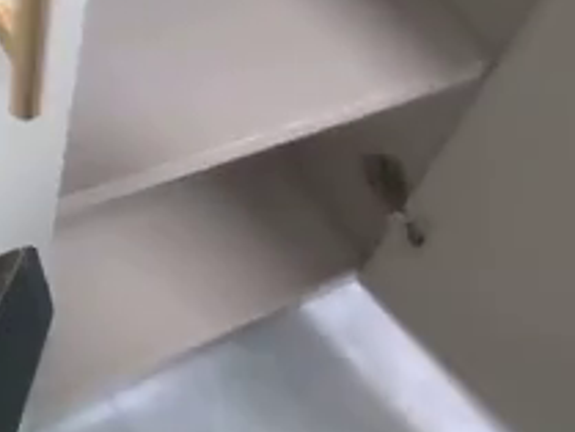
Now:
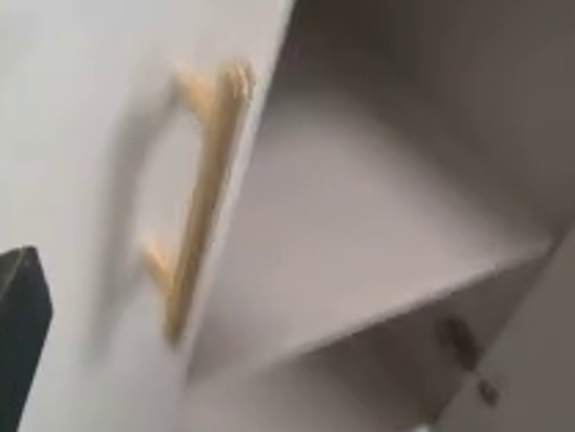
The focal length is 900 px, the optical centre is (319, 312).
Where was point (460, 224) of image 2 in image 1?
[381, 41]
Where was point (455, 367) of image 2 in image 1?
[382, 207]
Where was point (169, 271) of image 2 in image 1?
[11, 27]
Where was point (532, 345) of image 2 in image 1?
[460, 182]
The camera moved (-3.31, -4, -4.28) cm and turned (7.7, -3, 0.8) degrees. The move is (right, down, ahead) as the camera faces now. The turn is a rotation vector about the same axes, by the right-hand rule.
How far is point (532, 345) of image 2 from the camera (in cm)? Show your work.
Match in image 1: (460, 182)
Lens distortion: small
With the camera's turn undone = (460, 182) rotated by (-7.7, 3, -0.8) degrees = (506, 301)
Shift in y = 301 - 345 = -44 px
Pixels from centre = 301 - 312 = -11 px
Depth = (focal length * move down - pixels from centre * move ahead) / shift = (900 * (-4) - (-11) * (-4.28)) / (-44) = (-3600 - 47.08) / (-44) = -3647.08 / (-44) = 82.9 cm
